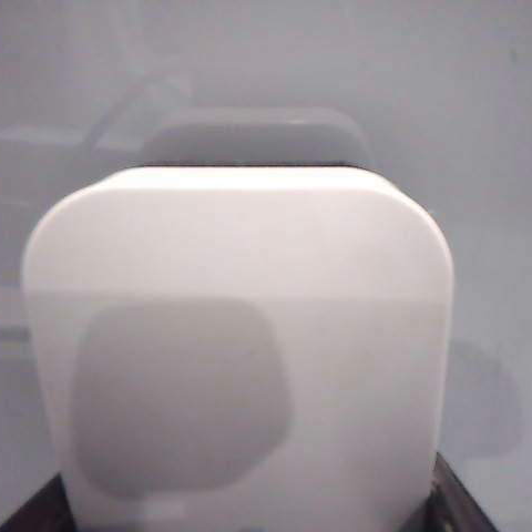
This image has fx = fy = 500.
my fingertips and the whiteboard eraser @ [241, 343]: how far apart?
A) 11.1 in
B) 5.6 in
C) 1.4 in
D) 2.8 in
C
